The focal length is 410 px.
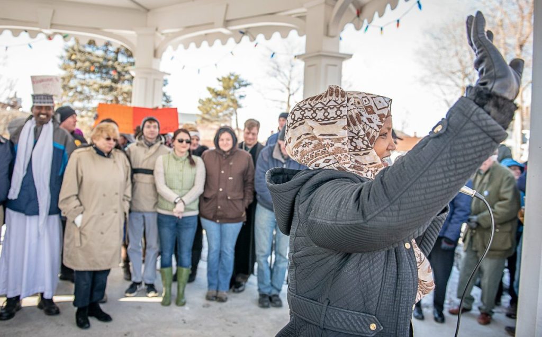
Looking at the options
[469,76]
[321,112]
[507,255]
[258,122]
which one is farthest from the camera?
[469,76]

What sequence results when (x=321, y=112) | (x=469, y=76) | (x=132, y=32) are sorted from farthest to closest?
1. (x=469, y=76)
2. (x=132, y=32)
3. (x=321, y=112)

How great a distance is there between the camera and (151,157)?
4.55 meters

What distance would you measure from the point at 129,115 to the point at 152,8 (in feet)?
6.71

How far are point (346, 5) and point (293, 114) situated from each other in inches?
180

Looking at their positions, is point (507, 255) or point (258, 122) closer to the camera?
point (507, 255)

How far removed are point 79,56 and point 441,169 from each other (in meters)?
30.6

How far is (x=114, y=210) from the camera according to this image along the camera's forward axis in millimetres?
3826

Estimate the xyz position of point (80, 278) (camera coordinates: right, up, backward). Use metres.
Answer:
(-1.70, -0.98, -3.62)

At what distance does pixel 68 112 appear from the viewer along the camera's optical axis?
4.67 meters

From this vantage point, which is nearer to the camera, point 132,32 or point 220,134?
point 220,134

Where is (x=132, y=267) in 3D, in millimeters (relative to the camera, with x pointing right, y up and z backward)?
(-1537, -1102, -4516)

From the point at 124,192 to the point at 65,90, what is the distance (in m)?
28.1

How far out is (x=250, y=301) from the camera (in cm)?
449

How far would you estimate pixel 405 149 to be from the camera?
8.65 m

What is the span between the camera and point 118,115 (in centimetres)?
700

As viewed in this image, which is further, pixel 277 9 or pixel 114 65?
pixel 114 65

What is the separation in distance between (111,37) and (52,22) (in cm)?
101

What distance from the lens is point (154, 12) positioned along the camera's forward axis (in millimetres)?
7508

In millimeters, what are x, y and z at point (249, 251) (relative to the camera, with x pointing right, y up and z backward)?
(-268, -1035, -5082)

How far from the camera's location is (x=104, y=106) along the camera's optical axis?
6973 mm

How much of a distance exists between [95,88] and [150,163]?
2567 cm

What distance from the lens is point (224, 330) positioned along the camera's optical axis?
3695 millimetres
